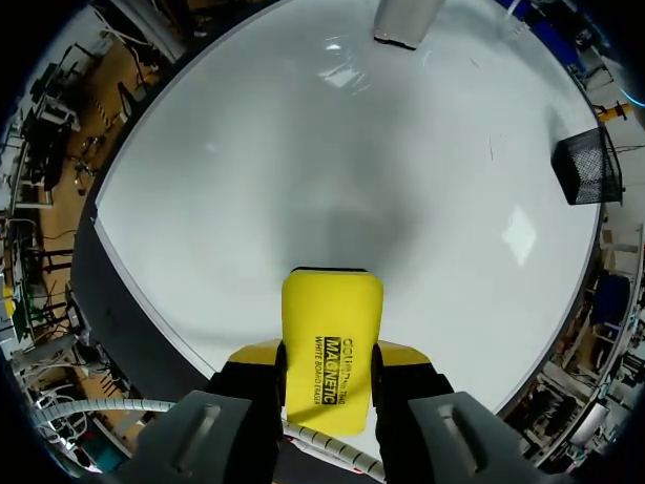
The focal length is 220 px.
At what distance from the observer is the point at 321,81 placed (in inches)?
6.15

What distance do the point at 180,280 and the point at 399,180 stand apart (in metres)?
0.203

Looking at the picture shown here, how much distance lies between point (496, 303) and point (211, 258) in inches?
10.23

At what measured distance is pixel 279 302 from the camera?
163 mm

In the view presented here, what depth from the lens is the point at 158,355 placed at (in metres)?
0.171

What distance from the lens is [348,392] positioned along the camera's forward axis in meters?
0.099

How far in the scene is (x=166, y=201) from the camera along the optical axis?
164mm

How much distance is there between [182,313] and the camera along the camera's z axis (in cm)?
16.7

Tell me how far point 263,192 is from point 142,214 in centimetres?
13.5

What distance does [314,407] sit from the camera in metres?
0.099

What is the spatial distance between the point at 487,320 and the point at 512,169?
15.2 cm

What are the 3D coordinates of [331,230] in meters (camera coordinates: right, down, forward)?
(0.006, -0.008, 0.160)

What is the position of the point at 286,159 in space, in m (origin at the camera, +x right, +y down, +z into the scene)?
(-0.028, -0.063, 0.160)

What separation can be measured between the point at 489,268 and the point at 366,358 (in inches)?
5.66

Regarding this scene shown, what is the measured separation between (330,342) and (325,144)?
137 millimetres

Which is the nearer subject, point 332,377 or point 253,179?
point 332,377

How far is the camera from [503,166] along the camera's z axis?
15.2 cm

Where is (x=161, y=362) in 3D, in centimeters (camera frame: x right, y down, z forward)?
(-18.2, 13.3, 17.1)

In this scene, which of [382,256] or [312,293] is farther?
[382,256]

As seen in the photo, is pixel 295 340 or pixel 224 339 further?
pixel 224 339

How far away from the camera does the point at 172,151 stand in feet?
0.533
